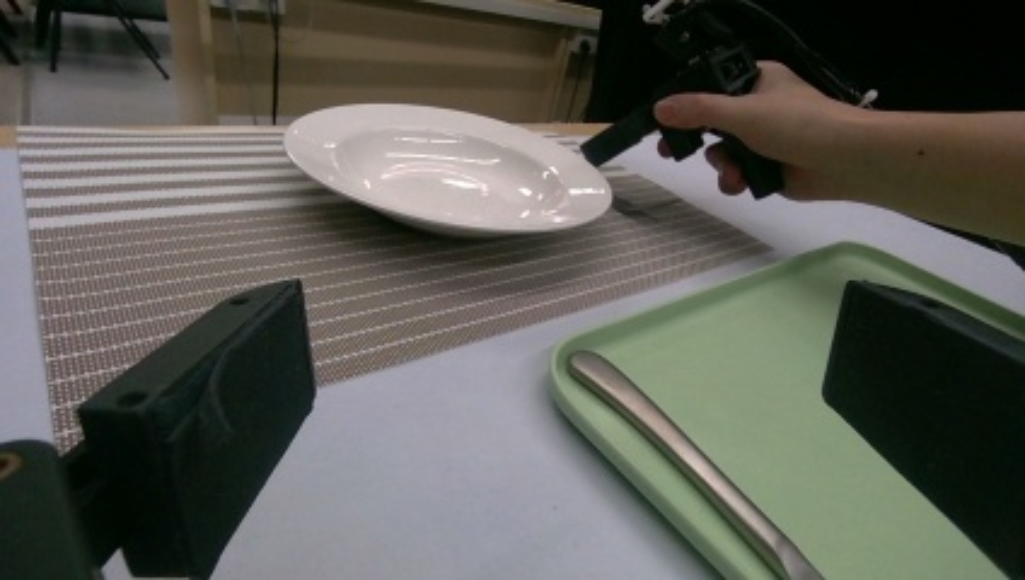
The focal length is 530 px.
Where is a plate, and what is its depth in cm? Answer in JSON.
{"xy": [460, 175], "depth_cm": 39.7}
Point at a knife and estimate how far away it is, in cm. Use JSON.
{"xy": [593, 368], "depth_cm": 23.2}
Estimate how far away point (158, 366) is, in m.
0.061
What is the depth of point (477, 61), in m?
1.791
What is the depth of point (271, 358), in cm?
7.6
